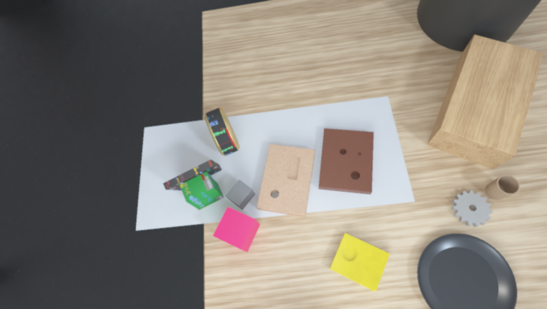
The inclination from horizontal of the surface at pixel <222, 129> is 26°.
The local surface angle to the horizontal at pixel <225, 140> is 51°.
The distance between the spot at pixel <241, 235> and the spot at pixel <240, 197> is 68 millimetres.
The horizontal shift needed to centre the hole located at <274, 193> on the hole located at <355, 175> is 142 millimetres.
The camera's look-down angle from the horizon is 67°.
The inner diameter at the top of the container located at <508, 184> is 28 millimetres.
